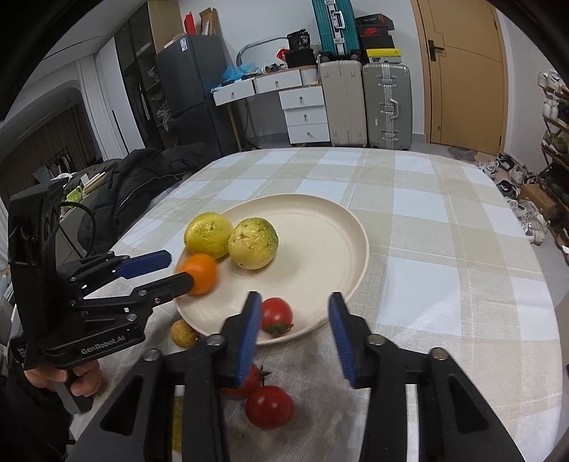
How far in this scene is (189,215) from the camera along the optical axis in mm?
347

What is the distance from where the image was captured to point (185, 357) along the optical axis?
2.76 inches

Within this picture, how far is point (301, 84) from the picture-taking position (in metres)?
1.381

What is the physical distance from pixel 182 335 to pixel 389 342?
0.153 m

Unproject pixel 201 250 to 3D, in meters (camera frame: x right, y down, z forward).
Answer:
(-0.094, 0.003, 0.206)

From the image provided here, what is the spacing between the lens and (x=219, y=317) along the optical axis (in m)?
0.179

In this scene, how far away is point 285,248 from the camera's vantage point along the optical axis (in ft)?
0.753

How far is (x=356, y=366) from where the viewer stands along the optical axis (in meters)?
0.068

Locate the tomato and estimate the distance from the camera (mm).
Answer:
(276, 316), 144 mm

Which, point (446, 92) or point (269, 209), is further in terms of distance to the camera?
point (446, 92)

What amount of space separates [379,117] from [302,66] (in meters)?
0.760

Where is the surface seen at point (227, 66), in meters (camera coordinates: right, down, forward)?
(-0.770, -2.058, 1.763)

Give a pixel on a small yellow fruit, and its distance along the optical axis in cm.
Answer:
(183,333), 15.2 cm

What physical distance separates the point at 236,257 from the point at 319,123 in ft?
5.671

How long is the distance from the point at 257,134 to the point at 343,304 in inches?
103.64

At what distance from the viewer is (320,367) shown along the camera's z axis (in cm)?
13.7

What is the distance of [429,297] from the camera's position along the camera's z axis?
6.18 inches

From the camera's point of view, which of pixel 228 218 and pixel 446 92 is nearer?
pixel 228 218

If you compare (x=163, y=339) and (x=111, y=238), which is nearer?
(x=163, y=339)
